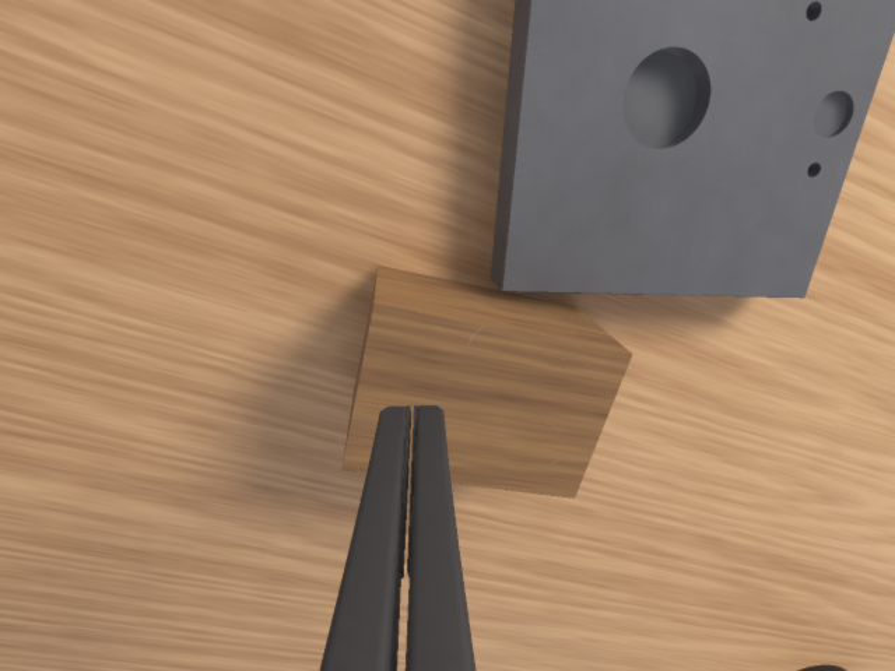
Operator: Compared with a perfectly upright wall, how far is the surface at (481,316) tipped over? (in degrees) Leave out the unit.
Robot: 0
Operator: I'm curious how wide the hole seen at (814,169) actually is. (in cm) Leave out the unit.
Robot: 0.6
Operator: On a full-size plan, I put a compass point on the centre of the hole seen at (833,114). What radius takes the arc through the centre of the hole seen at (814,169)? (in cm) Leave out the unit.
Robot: 2.1
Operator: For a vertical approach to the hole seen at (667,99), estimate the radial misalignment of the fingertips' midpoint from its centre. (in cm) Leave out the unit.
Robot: 12.9
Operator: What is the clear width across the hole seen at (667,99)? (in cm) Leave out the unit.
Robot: 3.5
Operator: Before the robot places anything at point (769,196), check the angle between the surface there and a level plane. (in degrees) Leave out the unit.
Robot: 0
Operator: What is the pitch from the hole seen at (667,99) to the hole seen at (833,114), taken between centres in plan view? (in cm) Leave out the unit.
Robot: 7.1
